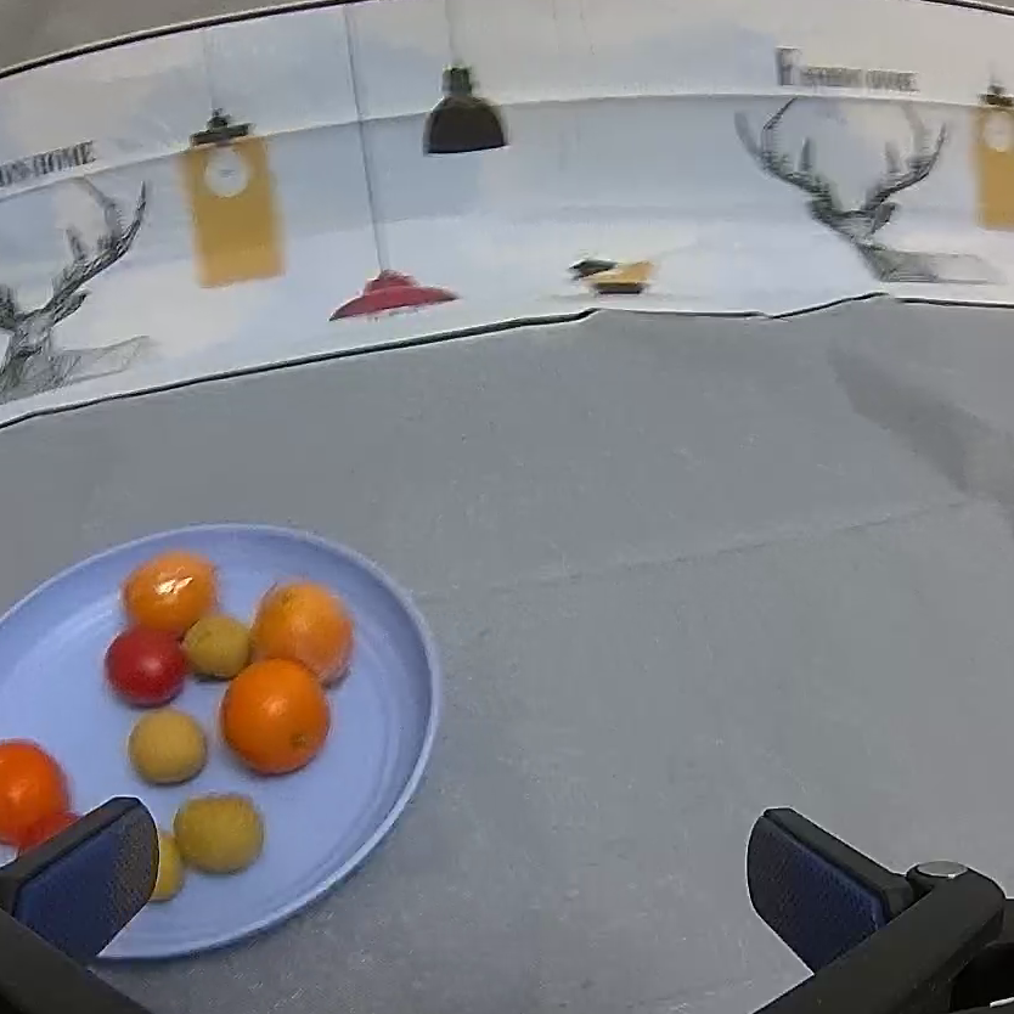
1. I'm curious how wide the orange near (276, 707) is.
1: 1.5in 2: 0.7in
1
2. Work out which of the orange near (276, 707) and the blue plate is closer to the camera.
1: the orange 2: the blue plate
1
